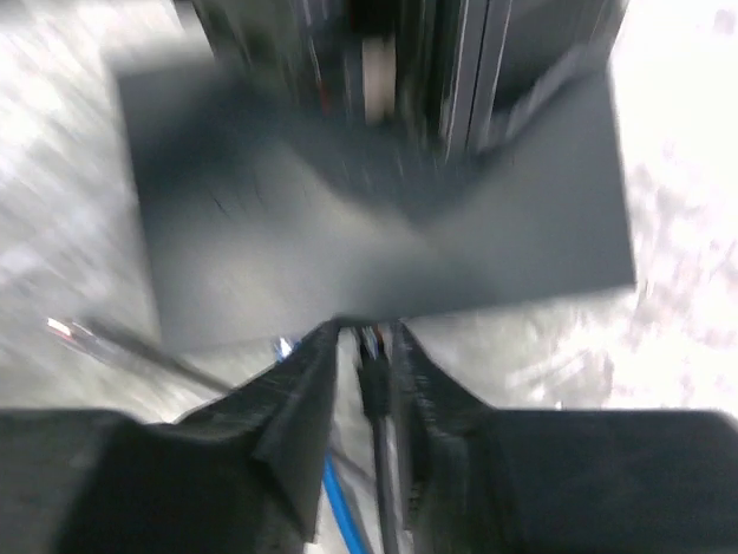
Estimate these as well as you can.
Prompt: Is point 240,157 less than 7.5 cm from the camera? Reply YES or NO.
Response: NO

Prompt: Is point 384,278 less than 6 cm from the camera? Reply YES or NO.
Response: NO

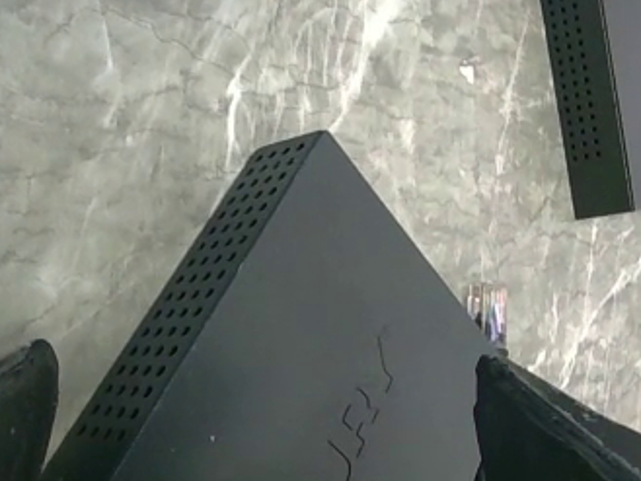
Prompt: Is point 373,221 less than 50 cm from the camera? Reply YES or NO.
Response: YES

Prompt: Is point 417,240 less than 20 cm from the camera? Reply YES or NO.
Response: NO

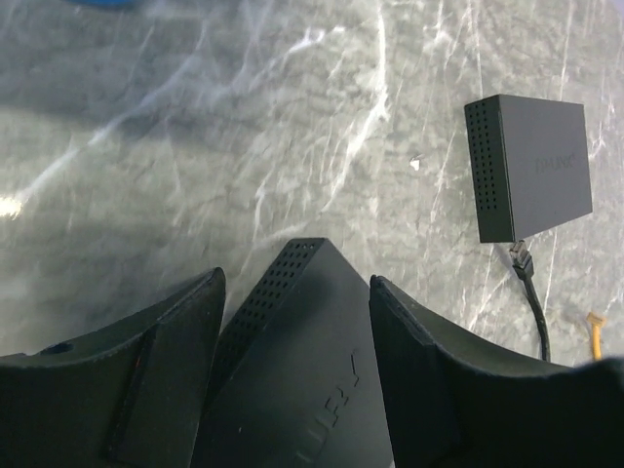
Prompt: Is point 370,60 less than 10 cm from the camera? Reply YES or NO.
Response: NO

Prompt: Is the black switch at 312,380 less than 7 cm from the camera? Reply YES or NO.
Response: NO

